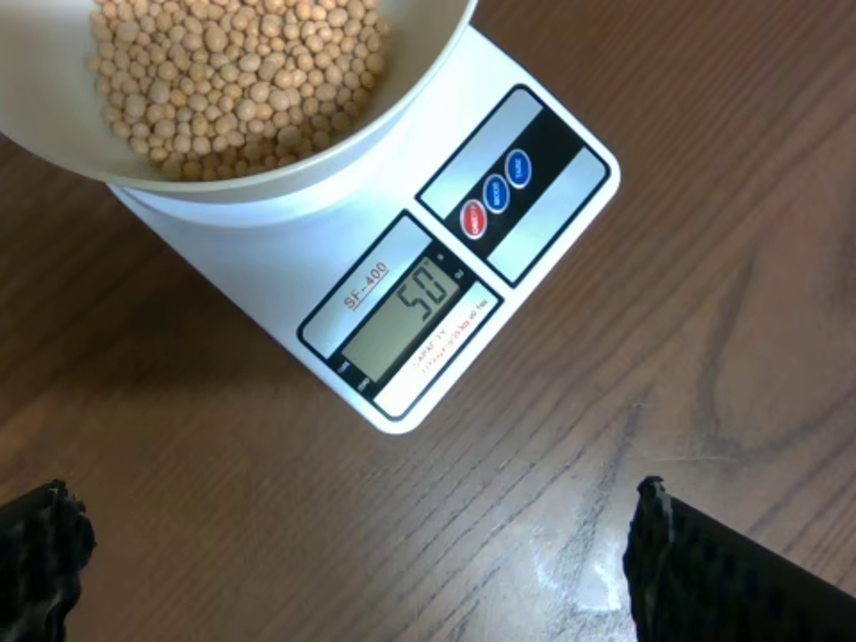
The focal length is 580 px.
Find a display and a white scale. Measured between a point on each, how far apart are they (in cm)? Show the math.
Display: pixel (423, 295), depth: about 23.8 cm
White scale: pixel (403, 257), depth: about 23.8 cm
Gap in the image plane: about 1.7 cm
Depth gap = 23.8 - 23.8 = 0.0 cm
Distance = sqrt(gap in the image plane^2 + depth gap^2) = sqrt(1.7^2 + 0.0^2) = 1.7 cm
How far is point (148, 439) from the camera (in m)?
0.248
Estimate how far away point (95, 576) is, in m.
0.242
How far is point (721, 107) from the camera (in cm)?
26.6
